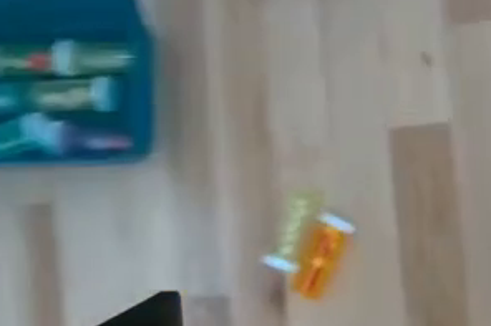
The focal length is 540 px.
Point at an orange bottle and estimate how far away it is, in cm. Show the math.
Location: (329, 235)
Edge pixels: (302, 295), (338, 217)
Size in the image = sqrt((338 - 302)^2 + (295 - 217)^2) = 86 px
Real size: about 6.5 cm
Depth = focal length * real size / size in the image = 540 * 6.5 / 86 = 40.8 cm
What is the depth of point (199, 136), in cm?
41.2
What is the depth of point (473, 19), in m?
0.401
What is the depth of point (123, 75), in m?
0.408
